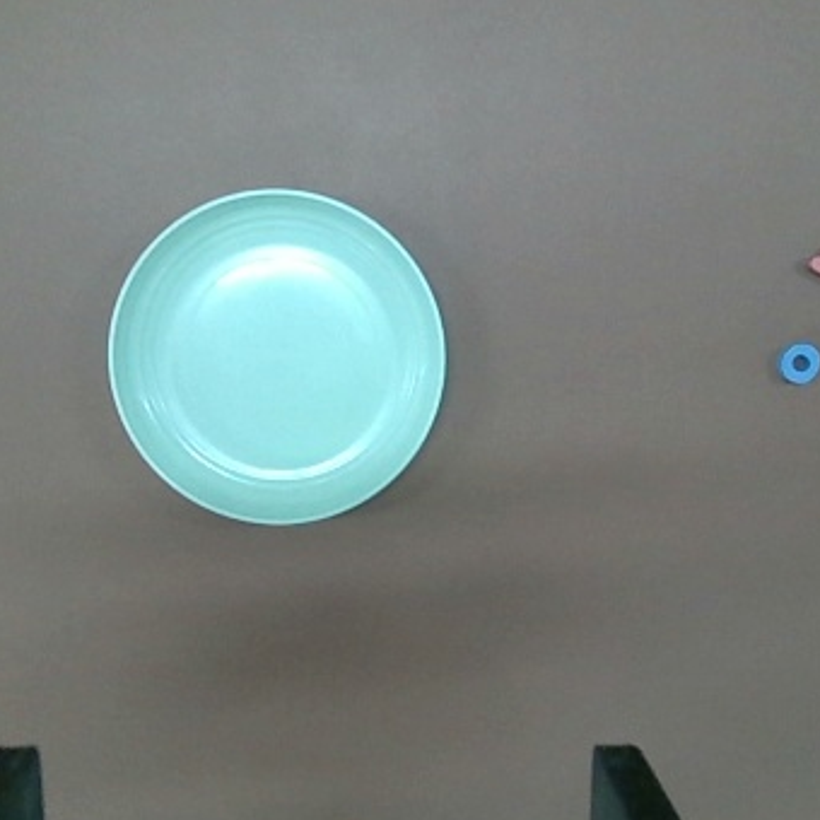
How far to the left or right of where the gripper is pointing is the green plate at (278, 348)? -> Left 5.1 cm.
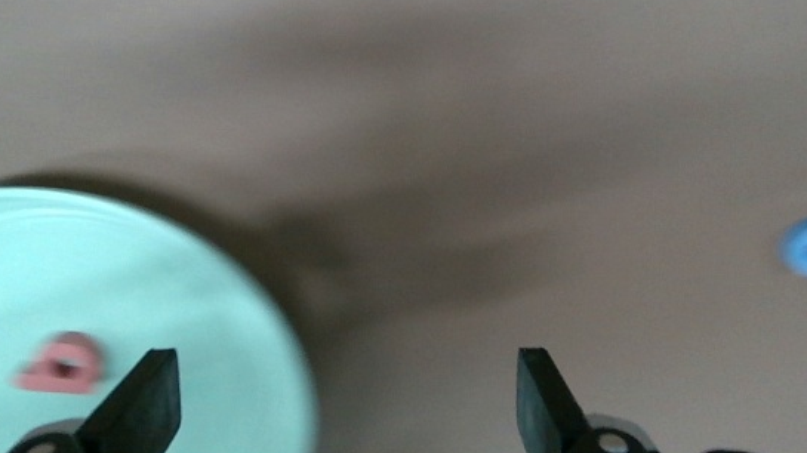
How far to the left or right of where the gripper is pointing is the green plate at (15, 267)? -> Left 13.5 cm.
